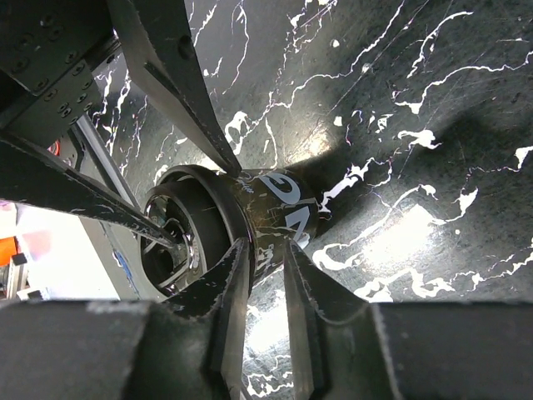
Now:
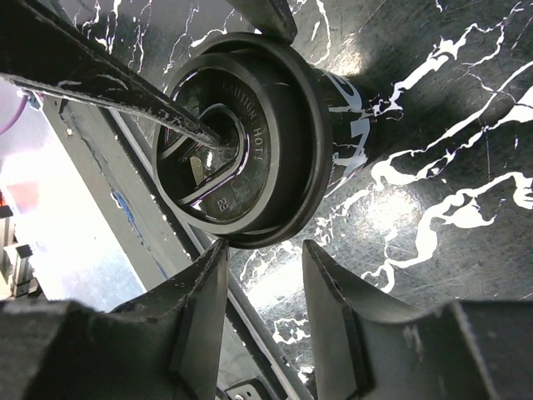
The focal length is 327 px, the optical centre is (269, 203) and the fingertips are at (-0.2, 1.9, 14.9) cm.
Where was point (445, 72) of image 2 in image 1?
[357, 189]
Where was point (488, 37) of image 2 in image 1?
[382, 168]
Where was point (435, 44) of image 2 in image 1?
[348, 168]
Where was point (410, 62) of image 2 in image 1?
[333, 178]
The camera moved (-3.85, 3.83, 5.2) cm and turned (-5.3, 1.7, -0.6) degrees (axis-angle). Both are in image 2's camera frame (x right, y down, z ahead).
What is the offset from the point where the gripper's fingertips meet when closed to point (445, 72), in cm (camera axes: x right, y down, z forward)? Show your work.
Match in image 1: (357, 189)
Lens distortion: small
Corrected for the turn = (357, 189) rotated by (5.3, -1.7, 0.6) degrees = (348, 160)
Disparity in x = 348 − 445 = -97 px
Pixels from centre = 348 − 269 = 79 px
Depth = (focal length × move right − pixels from centre × move ahead) ÷ disparity = (327 × (-3.85) − 79 × 5.2) ÷ (-97) = (-1258.95 − 410.8) ÷ (-97) = -1669.75 ÷ (-97) = 17.2 cm
Right of the camera ≈ 9.4 cm
Down from the camera ≈ -7.0 cm
Offset = (right, down, depth) − fingertips = (9.4, -7.0, 17.2) − (-0.2, 1.9, 14.9) = (9.6, -8.9, 2.3) cm
Would the fingertips close on that exact spot? no
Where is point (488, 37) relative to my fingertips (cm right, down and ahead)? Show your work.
Match in image 1: (382, 168)
Lens distortion: small
Corrected for the turn = (382, 168) rotated by (5.3, -1.7, 0.6) degrees = (373, 139)
Disparity in x = 373 − 488 = -115 px
Pixels from centre = 373 − 269 = 104 px
Depth = (focal length × move right − pixels from centre × move ahead) ÷ disparity = (327 × (-3.85) − 104 × 5.2) ÷ (-115) = (-1258.95 − 540.8) ÷ (-115) = -1799.75 ÷ (-115) = 15.7 cm
Right of the camera ≈ 10.6 cm
Down from the camera ≈ -8.1 cm
Offset = (right, down, depth) − fingertips = (10.6, -8.1, 15.7) − (-0.2, 1.9, 14.9) = (10.8, -10.0, 0.8) cm
Would the fingertips close on that exact spot? no
